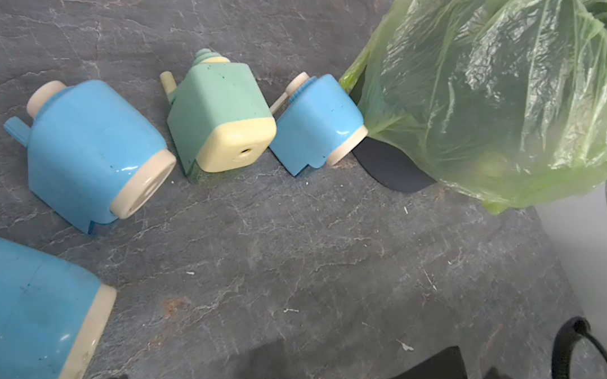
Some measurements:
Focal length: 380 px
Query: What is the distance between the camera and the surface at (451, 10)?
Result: 28.4 cm.
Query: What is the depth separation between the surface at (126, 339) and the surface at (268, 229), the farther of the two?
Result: 9.2 cm.
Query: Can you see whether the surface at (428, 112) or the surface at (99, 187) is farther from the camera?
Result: The surface at (428, 112).
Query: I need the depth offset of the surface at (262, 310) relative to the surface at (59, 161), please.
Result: 10.4 cm.
